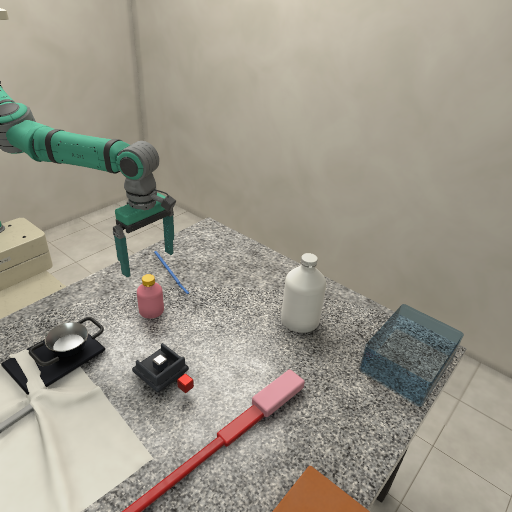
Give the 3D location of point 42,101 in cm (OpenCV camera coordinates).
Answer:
(-123.6, -89.4, 256.4)

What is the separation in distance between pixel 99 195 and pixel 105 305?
2.059 metres

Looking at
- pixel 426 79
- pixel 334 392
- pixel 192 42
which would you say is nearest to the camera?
pixel 334 392

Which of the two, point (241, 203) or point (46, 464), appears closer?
point (46, 464)

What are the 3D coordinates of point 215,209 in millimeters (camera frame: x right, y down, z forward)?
(-276, -317, 3022)

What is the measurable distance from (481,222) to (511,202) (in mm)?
147

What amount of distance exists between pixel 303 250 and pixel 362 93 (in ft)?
3.182

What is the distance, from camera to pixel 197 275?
1.412 meters

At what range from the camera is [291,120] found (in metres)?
2.316

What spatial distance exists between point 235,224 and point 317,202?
0.711 metres

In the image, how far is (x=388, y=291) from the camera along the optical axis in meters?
2.360

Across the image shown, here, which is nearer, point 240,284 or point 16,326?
point 16,326

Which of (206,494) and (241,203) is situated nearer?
(206,494)

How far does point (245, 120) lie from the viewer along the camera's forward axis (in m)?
2.521

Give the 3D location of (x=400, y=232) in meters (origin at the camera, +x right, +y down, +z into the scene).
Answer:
(0.707, -0.115, 2.168)

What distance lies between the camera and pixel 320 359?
115.0 centimetres

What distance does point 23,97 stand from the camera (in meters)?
2.476

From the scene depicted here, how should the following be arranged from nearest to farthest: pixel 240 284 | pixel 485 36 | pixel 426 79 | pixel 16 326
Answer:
pixel 16 326
pixel 240 284
pixel 485 36
pixel 426 79

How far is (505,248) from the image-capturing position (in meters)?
1.874

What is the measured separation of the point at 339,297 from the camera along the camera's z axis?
4.467ft

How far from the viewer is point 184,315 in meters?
1.257

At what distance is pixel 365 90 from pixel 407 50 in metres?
0.242

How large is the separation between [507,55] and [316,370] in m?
1.344
